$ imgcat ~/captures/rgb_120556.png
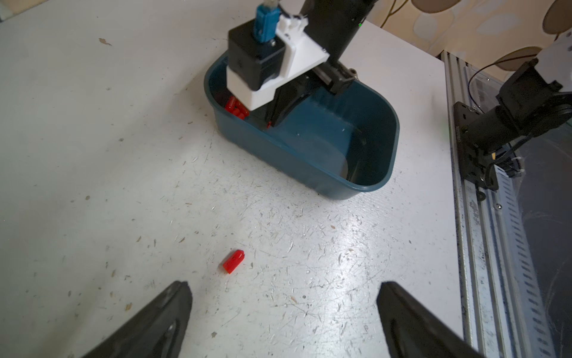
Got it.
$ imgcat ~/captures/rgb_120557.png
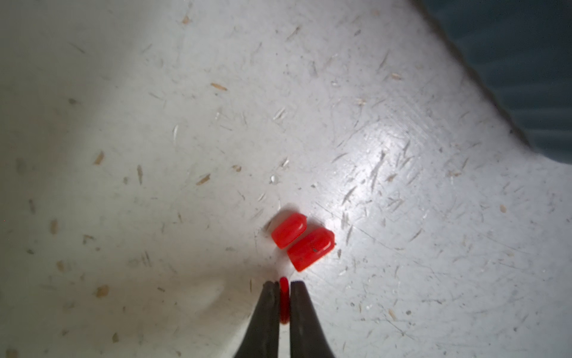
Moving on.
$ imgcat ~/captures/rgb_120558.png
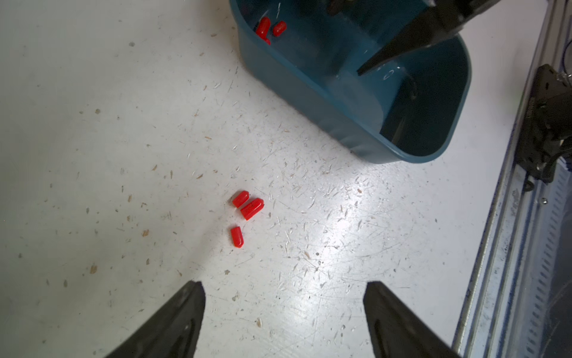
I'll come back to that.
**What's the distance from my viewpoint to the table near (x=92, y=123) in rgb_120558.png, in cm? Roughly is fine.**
Roughly 18 centimetres from the viewpoint.

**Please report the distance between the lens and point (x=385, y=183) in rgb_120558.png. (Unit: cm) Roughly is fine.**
25 centimetres, roughly.

